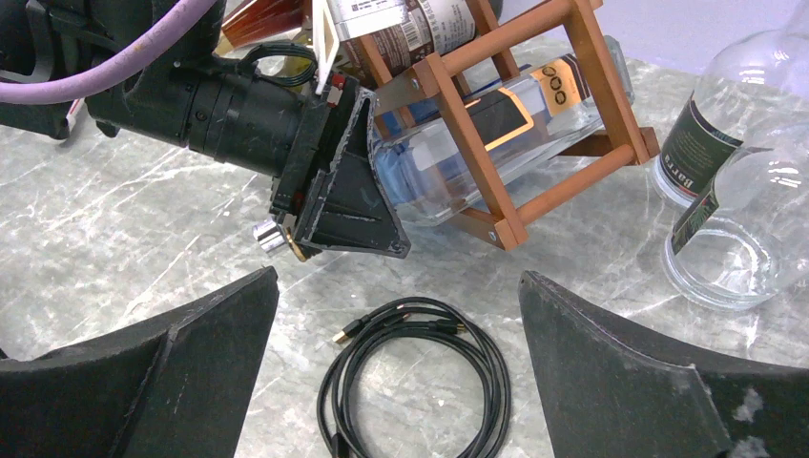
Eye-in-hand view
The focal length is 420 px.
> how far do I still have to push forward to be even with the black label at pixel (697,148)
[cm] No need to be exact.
About 20 cm, forward only.
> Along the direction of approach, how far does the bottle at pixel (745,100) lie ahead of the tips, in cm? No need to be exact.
20 cm.
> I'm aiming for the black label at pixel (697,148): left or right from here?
That's right.
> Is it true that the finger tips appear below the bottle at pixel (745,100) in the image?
Yes.
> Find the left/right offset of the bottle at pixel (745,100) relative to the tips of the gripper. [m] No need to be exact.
Estimate: 0.26 m to the right.
